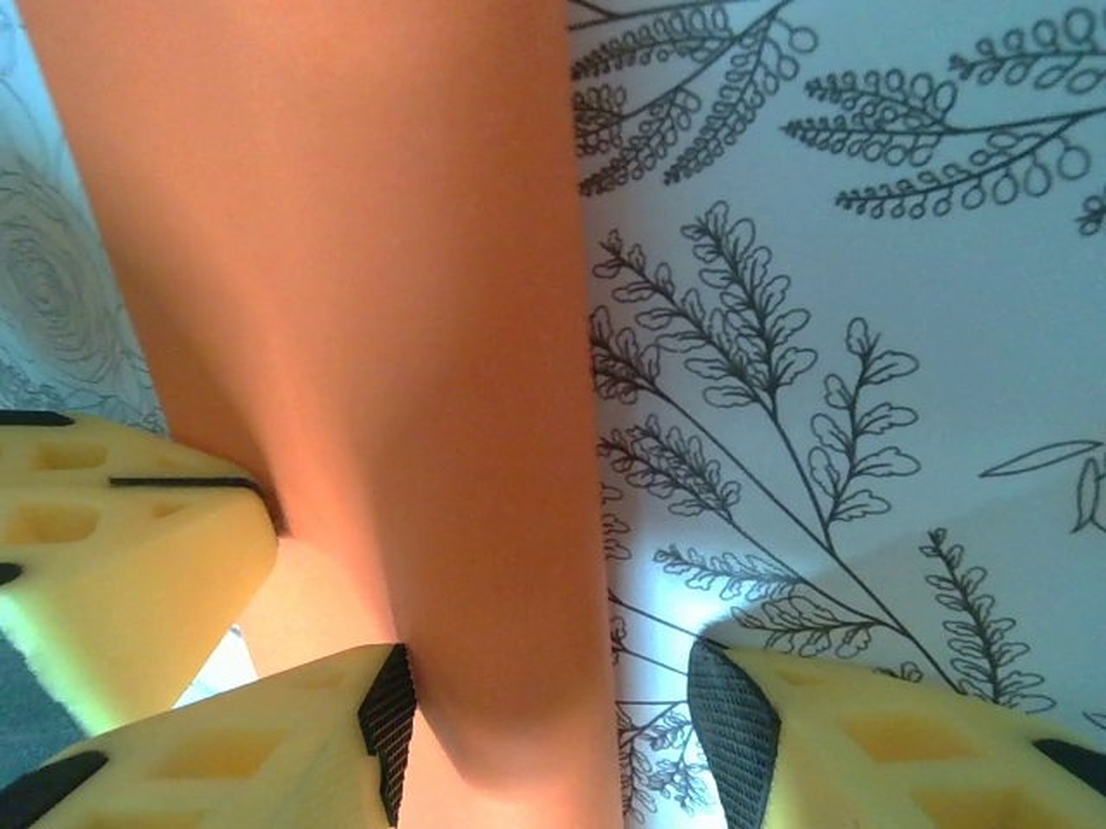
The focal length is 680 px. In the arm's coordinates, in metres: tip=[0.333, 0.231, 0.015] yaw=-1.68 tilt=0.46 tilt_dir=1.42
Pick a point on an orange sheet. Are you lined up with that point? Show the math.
Orange sheet: at (332, 185)
Going straight down, the gripper lands at: (566, 670)
Error right in the image ≈ -0.028 m
Error up in the image ≈ 0.064 m
Image right, in the arm's axes = (cos(yaw), sin(yaw)) = (cos(-1.68), sin(-1.68)) = (-0.109, -0.994)
Image up, in the arm's axes = (-sin(yaw), cos(yaw)) = (0.994, -0.109)
Move = error right × image right + error up × image up = -0.028 × (-0.109, -0.994) + 0.064 × (0.994, -0.109) = (0.067, 0.021) m
Target = tip + move = (0.333, 0.231) + (0.067, 0.021) = (0.400, 0.252) m
Distance to move = √(0.067² + 0.021²) = 0.070 m
Lined up (within 0.02 m)? 0.070 ≥ 0.02, so no
